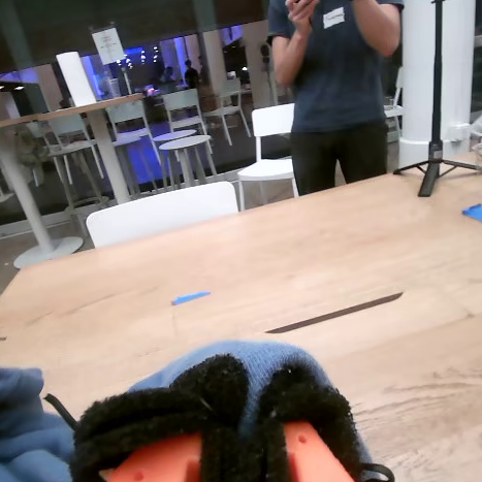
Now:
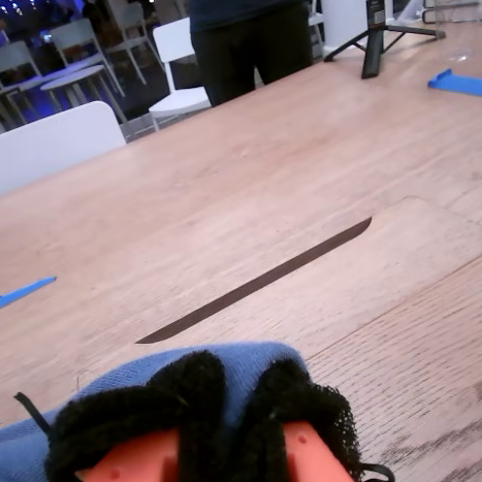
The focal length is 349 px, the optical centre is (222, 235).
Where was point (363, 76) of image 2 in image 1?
[419, 195]
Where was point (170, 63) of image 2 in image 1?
[261, 137]
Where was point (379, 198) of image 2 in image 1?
[409, 283]
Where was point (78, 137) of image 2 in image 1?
[208, 203]
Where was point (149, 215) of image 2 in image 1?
[262, 266]
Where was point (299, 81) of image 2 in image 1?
[371, 186]
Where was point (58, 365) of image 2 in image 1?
[224, 335]
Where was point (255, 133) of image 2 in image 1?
[334, 223]
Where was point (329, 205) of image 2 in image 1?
[379, 281]
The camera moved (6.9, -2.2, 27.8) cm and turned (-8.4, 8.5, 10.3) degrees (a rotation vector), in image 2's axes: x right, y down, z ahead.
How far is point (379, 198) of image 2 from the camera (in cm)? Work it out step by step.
In image 1: (409, 283)
Lens distortion: small
Without the rotation = (409, 283) rotated by (8.4, -8.5, -10.3) degrees = (347, 203)
Parallax in x = 347 − 379 = -32 px
Pixels from centre = 347 − 222 = 125 px
Depth = (focal length × move right − pixels from centre × move ahead) ÷ parallax = (349 × 6.9 − 125 × 27.8) ÷ (-32) = (2408.1 − 3475) ÷ (-32) = -1066.9 ÷ (-32) = 33.3 cm
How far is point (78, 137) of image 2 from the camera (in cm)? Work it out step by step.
In image 1: (208, 203)
Lens distortion: small
Without the rotation = (208, 203) rotated by (8.4, -8.5, -10.3) degrees = (144, 157)
Parallax in x = 144 − 78 = 66 px
Pixels from centre = 144 − 222 = -78 px
Depth = (focal length × move right − pixels from centre × move ahead) ÷ parallax = (349 × 6.9 − (-78) × 27.8) ÷ 66 = (2408.1 − (-2168.4)) ÷ 66 = 4576.5 ÷ 66 = 69.3 cm
